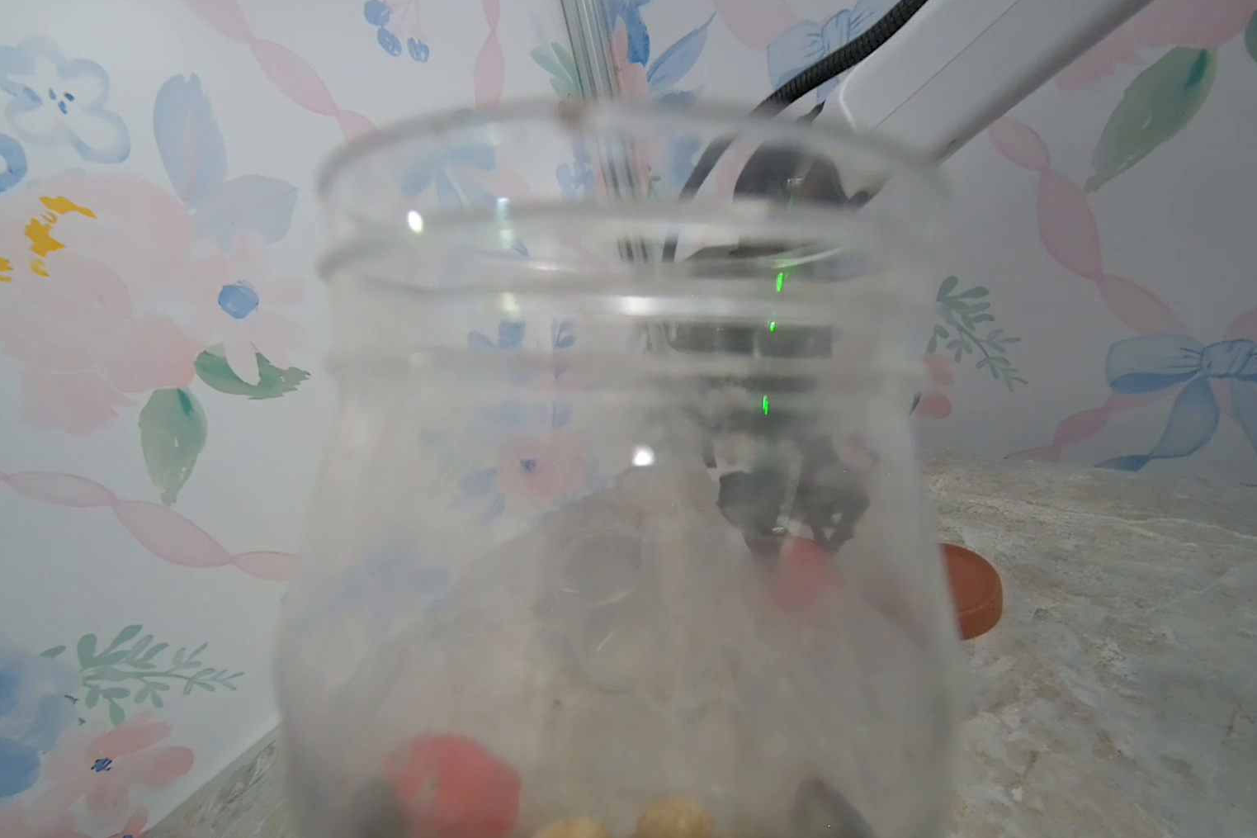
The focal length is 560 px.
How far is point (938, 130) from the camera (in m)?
0.261
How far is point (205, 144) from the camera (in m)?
0.447
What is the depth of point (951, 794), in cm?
31.0
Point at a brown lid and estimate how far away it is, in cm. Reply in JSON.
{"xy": [971, 574], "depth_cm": 40.6}
